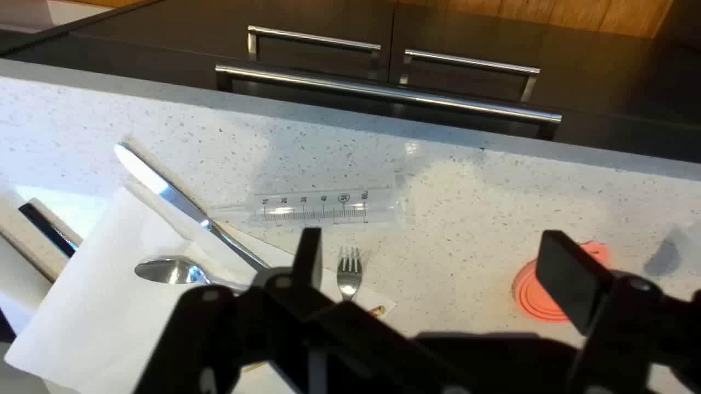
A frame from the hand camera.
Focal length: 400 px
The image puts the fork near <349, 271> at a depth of 39.9 centimetres.
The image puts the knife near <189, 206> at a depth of 37.9 centimetres.
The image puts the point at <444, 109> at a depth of 34.0 centimetres.
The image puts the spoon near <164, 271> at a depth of 41.4 centimetres.
